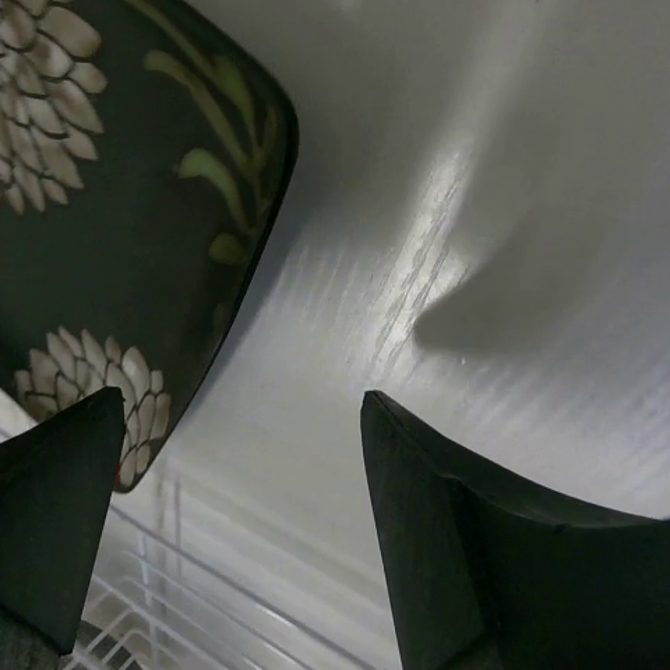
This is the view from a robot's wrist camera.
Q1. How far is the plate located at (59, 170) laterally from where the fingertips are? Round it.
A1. 6cm to the left.

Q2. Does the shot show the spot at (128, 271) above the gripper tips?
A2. Yes.

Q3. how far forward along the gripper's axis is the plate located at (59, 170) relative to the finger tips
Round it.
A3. 8cm.

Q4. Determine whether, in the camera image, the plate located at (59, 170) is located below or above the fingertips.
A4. Above.

